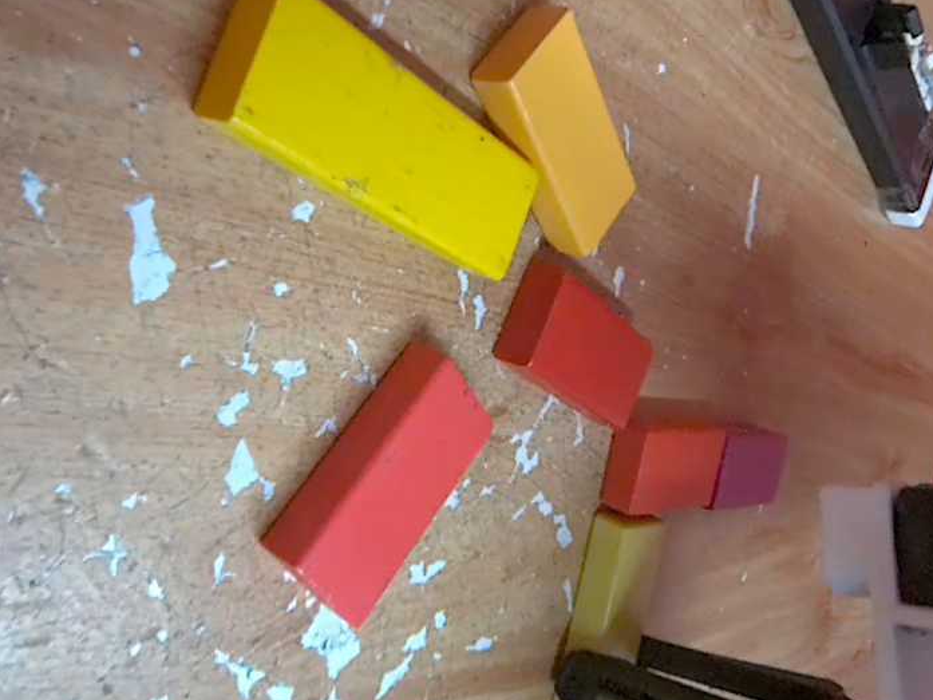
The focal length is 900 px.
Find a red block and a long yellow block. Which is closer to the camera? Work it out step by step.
Red block: pixel (371, 499), depth ~ 21.5 cm
Long yellow block: pixel (308, 93), depth ~ 18.0 cm
Depths: 18.0 < 21.5
Closer to the camera: long yellow block
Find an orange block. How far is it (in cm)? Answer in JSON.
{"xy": [665, 461], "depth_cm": 31.7}
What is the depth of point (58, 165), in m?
0.161
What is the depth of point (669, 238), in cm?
31.7
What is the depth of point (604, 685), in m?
0.304
